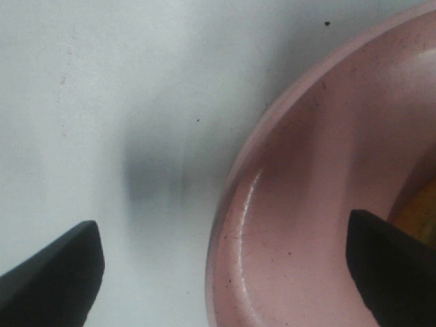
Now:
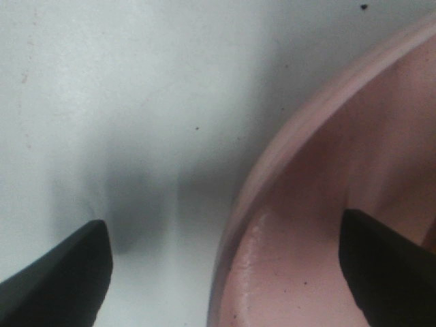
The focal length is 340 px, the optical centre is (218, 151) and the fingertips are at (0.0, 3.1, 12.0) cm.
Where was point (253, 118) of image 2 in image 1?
[242, 111]
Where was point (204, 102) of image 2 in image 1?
[203, 99]
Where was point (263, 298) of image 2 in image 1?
[254, 265]
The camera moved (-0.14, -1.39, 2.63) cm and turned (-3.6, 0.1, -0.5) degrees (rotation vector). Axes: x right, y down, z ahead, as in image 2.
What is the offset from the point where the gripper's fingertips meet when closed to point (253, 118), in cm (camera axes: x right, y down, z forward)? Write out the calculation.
Same point in image 1: (242, 111)
Lens distortion: small
Without the rotation = (242, 111) rotated by (3.6, -0.1, 0.5) degrees = (242, 89)
Disparity in y = 89 - 118 = -29 px
Pixels from centre = 89 - 151 = -62 px
Depth = (focal length · move down - pixels from centre · move ahead) / disparity = (340 · (-1.39) - (-62) · 2.63) / (-29) = (-472.6 - (-163.06)) / (-29) = -309.54 / (-29) = 10.7 cm
Right of the camera = (x - centre x) · depth / focal length = (253 - 218) · 10.7 / 340 = 1.1 cm
Down from the camera = (y - centre y) · depth / focal length = (118 - 151) · 10.7 / 340 = -1.0 cm
Offset = (right, down, depth) - fingertips = (1.1, -1.0, 10.7) - (0.0, 3.1, 12.0) = (1.1, -4.1, -1.3) cm
Between the fingers? no
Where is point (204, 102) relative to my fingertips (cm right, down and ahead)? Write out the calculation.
Same point in image 1: (203, 99)
Lens distortion: small
Without the rotation = (203, 99) rotated by (3.6, -0.1, 0.5) degrees = (203, 77)
Disparity in y = 77 - 102 = -25 px
Pixels from centre = 77 - 151 = -74 px
Depth = (focal length · move down - pixels from centre · move ahead) / disparity = (340 · (-1.39) - (-74) · 2.63) / (-25) = (-472.6 - (-194.62)) / (-25) = -277.98 / (-25) = 11.1 cm
Right of the camera = (x - centre x) · depth / focal length = (204 - 218) · 11.1 / 340 = -0.5 cm
Down from the camera = (y - centre y) · depth / focal length = (102 - 151) · 11.1 / 340 = -1.6 cm
Offset = (right, down, depth) - fingertips = (-0.5, -1.6, 11.1) - (0.0, 3.1, 12.0) = (-0.5, -4.7, -0.9) cm
Between the fingers? no
